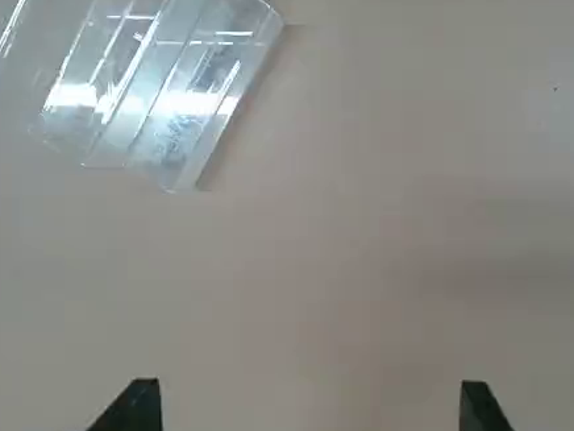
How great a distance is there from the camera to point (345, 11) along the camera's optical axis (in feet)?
1.989

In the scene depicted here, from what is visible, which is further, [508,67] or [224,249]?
[224,249]

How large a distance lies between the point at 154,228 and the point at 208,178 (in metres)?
0.097

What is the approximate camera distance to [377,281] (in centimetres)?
64.6

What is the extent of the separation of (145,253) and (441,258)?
1.248ft

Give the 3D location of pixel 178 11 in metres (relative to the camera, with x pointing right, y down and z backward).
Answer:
(-0.124, -0.235, -0.607)

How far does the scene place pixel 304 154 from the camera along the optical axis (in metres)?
0.636

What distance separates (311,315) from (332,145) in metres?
0.220

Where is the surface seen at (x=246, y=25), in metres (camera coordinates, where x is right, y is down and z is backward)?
(-0.046, -0.223, -0.610)

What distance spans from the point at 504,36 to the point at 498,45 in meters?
0.013

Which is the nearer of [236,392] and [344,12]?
[344,12]

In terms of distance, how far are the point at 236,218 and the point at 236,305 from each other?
0.114 meters

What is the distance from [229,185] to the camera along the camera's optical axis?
2.145 ft

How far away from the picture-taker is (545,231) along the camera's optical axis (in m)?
0.609

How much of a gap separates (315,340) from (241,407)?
140 mm

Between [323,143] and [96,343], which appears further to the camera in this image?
[96,343]

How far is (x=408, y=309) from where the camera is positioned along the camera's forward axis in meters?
0.645

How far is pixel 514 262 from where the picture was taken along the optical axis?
61.9cm

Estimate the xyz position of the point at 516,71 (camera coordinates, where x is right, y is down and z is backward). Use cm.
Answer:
(27.5, -17.3, -58.9)

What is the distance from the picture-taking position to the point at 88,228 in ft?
2.249

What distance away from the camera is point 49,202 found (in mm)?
687
